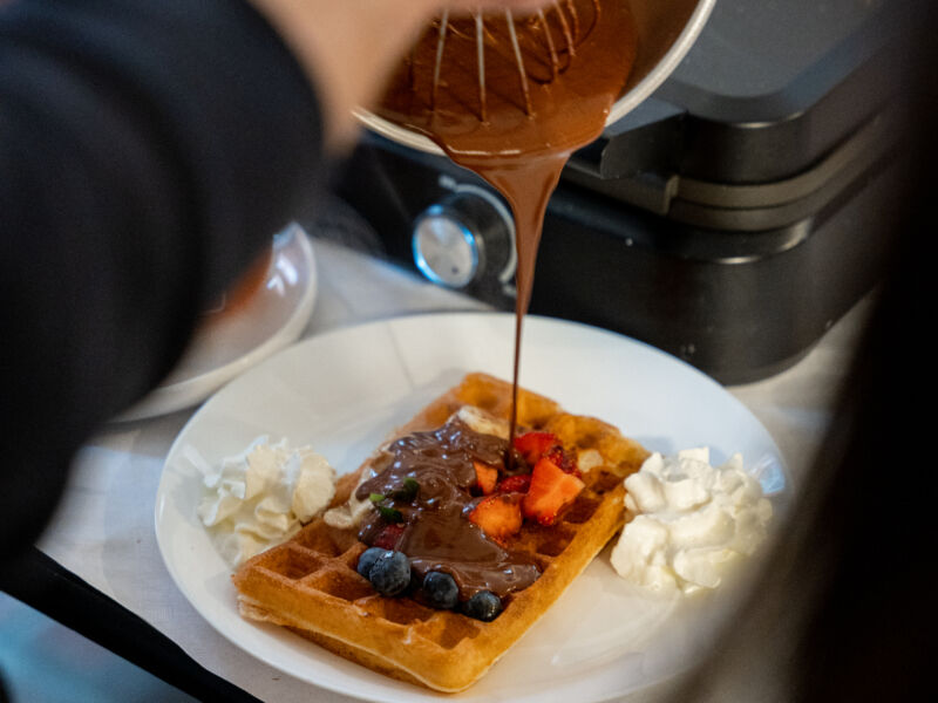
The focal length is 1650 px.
(1) Camera-to-waffle at (406, 623) range?
Solution: 0.595 m
(2) Camera-to-pixel (114, 81) range?
Solution: 0.439 m
(3) Camera-to-sliced strawberry at (550, 492) range?
Solution: 0.642 m
(4) Camera-to-pixel (217, 400) range?
Solution: 0.713 m
(5) Camera-to-pixel (49, 209) range?
Solution: 0.433 m
(6) Camera-to-pixel (732, 143) range?
Solution: 0.656 m
(7) Distance, the sliced strawberry at (550, 492) to pixel (732, 143)?
Solution: 0.156 m
